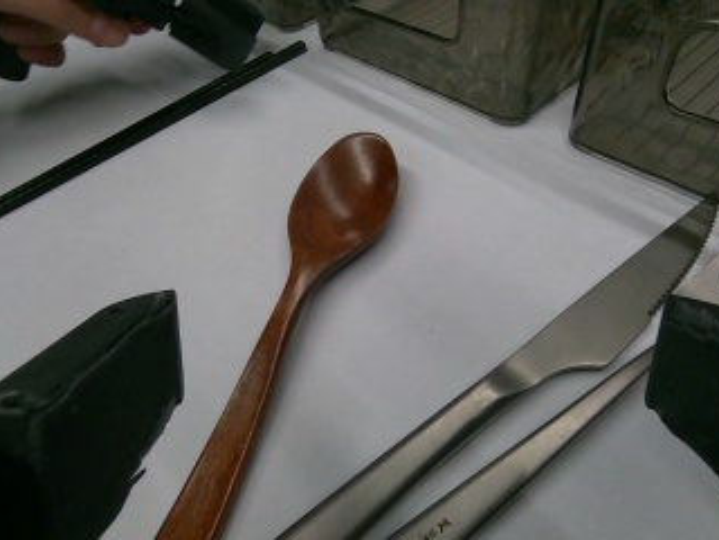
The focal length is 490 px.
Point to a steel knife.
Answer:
[585, 327]

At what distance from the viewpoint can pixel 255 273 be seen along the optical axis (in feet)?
0.62

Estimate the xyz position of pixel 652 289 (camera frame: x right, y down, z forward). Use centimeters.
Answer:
(9.6, 0.6, 15.8)

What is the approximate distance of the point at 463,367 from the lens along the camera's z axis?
0.499ft

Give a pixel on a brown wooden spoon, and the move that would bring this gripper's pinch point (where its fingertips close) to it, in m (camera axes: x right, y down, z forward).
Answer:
[342,203], offset (-0.016, -0.032, 0.078)

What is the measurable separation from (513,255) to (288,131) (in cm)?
13.3

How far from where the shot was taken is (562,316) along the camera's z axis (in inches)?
6.18

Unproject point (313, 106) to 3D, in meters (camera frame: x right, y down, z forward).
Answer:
(-0.025, -0.087, 0.261)

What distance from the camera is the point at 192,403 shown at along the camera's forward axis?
0.16 meters

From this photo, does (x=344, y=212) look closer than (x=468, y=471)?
No

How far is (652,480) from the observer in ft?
0.41

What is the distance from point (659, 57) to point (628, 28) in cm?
1.5

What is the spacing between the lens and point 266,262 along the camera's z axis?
193 millimetres

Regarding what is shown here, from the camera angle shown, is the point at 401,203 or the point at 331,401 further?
the point at 401,203

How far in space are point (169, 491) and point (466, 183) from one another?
156 mm

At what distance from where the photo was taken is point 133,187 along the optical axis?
0.779ft

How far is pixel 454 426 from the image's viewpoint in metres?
0.14

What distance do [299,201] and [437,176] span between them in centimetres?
6.1
